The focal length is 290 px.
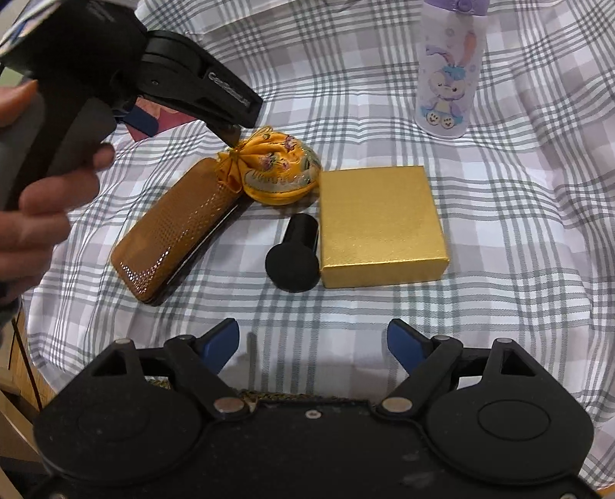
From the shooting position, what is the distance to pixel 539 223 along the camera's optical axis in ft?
0.61

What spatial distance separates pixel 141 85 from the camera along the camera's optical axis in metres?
0.10

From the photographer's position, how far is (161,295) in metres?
0.22

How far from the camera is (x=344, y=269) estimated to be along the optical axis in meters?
0.18

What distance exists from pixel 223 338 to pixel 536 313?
20.5 cm

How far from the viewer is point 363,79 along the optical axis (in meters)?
0.32

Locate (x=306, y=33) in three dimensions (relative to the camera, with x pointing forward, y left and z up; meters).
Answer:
(0.283, 0.011, 0.275)

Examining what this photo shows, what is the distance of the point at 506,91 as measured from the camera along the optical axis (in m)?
0.24

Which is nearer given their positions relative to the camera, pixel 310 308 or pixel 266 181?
pixel 310 308

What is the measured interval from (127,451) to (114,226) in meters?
0.31

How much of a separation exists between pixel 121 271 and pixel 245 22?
0.33 meters

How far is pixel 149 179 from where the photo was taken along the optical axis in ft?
0.98

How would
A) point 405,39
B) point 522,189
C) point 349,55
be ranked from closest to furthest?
point 522,189 < point 405,39 < point 349,55

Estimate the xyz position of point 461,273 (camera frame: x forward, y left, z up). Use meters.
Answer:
(0.189, -0.105, -0.014)

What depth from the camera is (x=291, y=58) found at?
1.042 feet

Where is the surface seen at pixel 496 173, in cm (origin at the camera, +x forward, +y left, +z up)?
(22.7, -17.1, 7.6)

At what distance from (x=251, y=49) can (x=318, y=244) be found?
303 mm

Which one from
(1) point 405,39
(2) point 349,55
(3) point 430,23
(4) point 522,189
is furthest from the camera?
(2) point 349,55

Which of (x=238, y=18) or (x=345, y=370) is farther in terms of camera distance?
(x=238, y=18)

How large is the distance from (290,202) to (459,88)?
0.627ft

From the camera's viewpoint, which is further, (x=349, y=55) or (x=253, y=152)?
(x=349, y=55)

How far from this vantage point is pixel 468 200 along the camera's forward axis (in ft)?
0.73

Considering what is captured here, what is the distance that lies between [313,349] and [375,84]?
31.9 cm
